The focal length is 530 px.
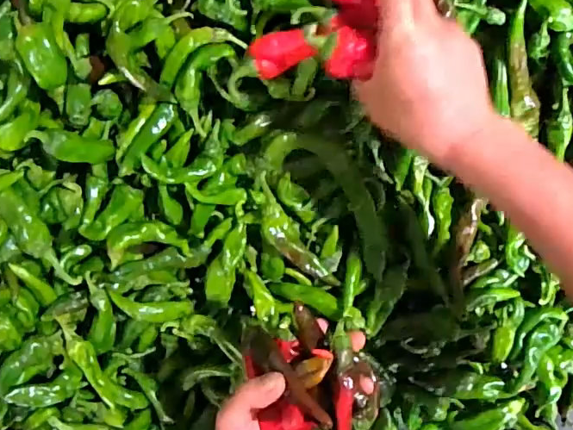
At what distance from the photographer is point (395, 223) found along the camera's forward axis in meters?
0.48

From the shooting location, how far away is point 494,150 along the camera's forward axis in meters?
0.32

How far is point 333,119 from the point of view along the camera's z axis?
1.522ft

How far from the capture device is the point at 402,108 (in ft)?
1.10

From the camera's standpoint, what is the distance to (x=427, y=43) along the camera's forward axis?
329mm

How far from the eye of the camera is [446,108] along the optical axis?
1.072 feet

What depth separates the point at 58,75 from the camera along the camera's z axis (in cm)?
38.0

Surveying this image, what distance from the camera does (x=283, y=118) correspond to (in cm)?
49.4
